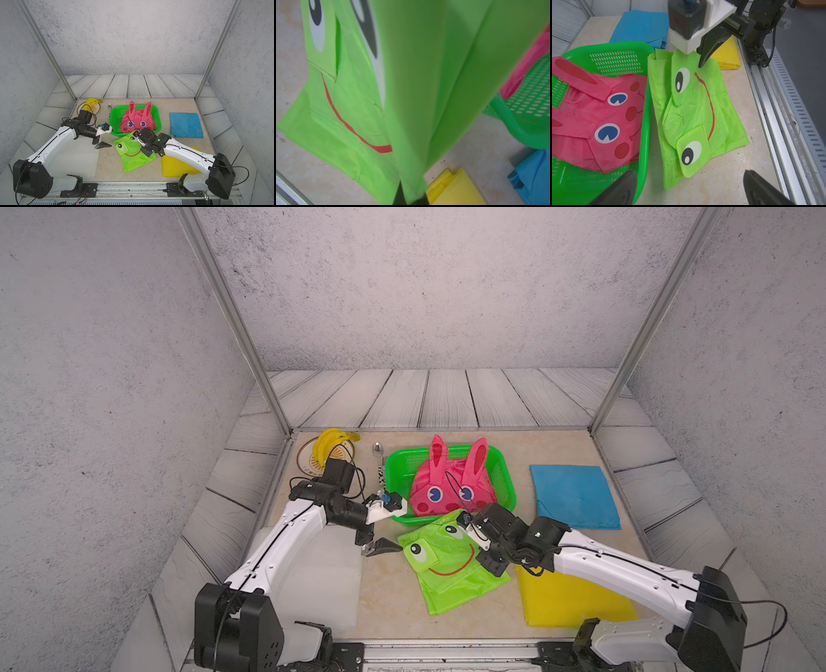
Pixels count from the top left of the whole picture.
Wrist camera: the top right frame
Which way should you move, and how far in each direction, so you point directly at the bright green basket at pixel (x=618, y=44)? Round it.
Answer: left 19 cm / up 9 cm
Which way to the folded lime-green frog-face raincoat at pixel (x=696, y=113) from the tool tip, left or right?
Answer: right
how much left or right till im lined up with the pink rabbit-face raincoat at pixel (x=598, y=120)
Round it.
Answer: left 22 cm
